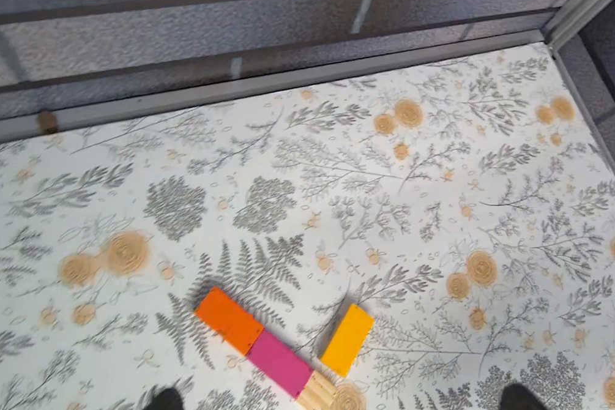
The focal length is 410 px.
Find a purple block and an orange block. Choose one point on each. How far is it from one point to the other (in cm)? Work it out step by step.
Purple block: at (272, 354), depth ≈ 38.4 cm
Orange block: at (218, 311), depth ≈ 38.4 cm
Gap across the image ≈ 6.2 cm
Depth gap = 38.4 - 38.4 = 0.0 cm
Straight-line distance = √(gap across the image² + depth gap²) = √(6.2² + 0.0²) = 6.2 cm
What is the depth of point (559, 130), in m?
0.612
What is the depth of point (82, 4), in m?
0.348
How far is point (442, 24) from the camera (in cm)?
59.5
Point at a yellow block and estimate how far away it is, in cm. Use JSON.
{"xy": [353, 329], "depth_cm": 41.4}
